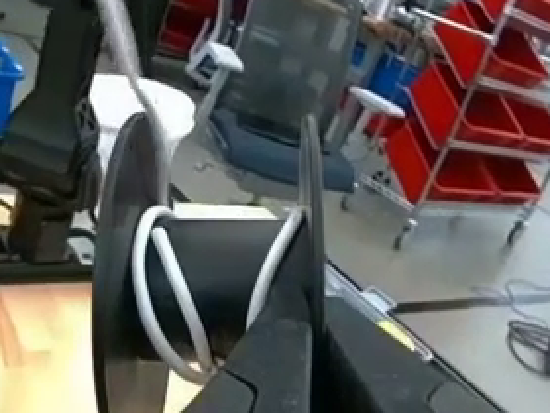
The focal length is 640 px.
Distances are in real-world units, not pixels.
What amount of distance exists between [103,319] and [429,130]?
10.796ft

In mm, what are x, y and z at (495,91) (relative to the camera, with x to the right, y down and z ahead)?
(1121, -585, 3276)

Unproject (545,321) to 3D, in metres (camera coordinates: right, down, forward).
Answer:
(1.283, 0.547, 3.065)

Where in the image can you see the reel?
[303, 236]

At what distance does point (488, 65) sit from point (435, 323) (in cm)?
128.4

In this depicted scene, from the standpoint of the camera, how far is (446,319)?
272.4 cm

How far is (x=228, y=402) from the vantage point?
0.07 meters

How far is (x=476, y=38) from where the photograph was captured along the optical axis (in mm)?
3049

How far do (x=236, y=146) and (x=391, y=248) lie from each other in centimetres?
134.4

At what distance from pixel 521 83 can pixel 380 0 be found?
857mm

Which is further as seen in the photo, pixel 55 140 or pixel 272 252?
pixel 55 140

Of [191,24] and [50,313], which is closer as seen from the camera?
[50,313]

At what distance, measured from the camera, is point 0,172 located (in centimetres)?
54.5

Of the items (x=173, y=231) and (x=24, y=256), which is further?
(x=24, y=256)

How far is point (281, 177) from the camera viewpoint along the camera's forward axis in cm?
221.6

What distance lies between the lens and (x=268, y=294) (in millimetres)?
114

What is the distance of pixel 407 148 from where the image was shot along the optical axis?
340.2 centimetres

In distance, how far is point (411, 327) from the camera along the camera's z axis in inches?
100.52
